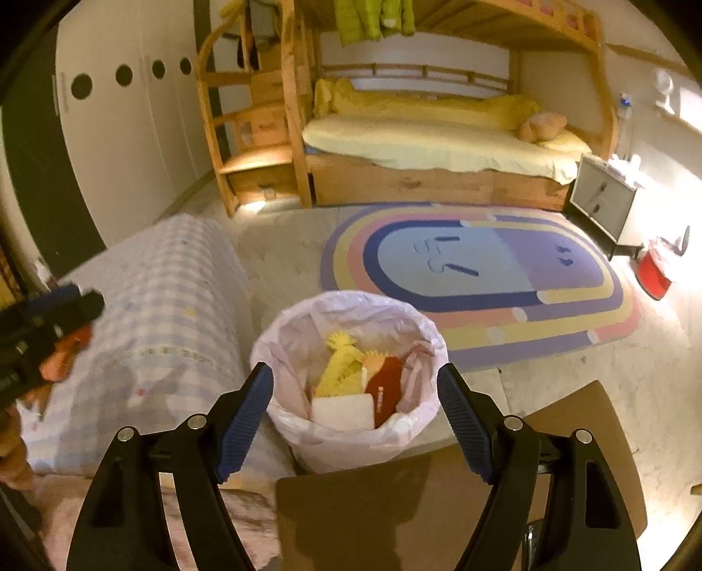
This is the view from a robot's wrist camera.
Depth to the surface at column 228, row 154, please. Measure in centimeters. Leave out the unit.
225.1
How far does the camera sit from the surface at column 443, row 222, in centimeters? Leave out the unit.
113.5
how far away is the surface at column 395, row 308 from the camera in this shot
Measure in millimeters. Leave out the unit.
442
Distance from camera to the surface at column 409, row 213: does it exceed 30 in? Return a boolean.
true
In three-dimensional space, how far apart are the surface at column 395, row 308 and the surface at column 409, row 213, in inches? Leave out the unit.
34.9
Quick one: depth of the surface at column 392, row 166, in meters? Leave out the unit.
1.129
